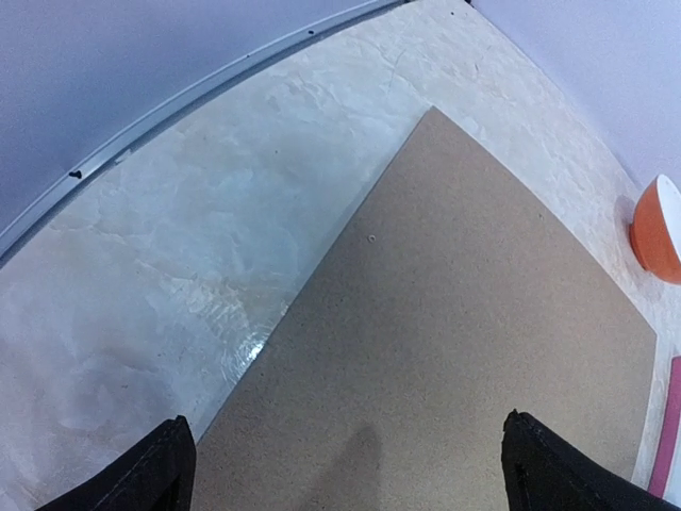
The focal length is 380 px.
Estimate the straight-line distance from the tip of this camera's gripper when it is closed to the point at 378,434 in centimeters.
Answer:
7.1

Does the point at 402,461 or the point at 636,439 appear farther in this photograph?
the point at 636,439

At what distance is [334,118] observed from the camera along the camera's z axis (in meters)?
0.211

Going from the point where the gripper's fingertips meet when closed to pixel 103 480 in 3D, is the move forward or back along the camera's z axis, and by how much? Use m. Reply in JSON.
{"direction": "back", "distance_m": 0.036}

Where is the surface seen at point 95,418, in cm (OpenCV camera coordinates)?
(-9.9, 6.6, 11.9)

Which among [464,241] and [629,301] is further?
[629,301]

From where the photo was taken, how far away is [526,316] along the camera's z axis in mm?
209

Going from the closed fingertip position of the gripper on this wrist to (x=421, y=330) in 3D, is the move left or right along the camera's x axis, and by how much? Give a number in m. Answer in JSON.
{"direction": "right", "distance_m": 0.039}

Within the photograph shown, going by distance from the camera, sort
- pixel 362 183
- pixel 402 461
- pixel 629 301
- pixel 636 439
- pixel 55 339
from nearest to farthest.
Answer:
pixel 55 339 < pixel 402 461 < pixel 362 183 < pixel 636 439 < pixel 629 301

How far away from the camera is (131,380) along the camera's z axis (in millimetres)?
130

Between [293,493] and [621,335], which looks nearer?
[293,493]

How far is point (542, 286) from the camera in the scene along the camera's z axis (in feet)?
0.731

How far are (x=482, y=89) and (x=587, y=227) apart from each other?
148mm

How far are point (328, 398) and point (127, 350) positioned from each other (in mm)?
88

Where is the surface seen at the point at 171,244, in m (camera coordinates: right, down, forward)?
(-0.075, -0.005, 0.155)

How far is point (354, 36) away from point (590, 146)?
27.4 centimetres

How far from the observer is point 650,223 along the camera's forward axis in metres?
0.263

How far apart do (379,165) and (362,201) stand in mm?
28

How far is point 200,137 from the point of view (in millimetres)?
177

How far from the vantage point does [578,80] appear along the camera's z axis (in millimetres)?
349

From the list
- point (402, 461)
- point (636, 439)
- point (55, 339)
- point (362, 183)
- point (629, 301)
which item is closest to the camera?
point (55, 339)

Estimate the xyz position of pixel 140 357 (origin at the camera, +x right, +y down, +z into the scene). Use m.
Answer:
(-0.082, 0.041, 0.135)

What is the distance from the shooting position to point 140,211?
0.154 metres

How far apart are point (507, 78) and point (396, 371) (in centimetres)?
29.2

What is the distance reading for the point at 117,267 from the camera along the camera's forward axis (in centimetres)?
14.3

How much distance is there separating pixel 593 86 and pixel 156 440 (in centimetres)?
49.5

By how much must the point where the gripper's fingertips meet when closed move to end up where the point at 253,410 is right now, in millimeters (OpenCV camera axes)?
(-37, 13, 49)
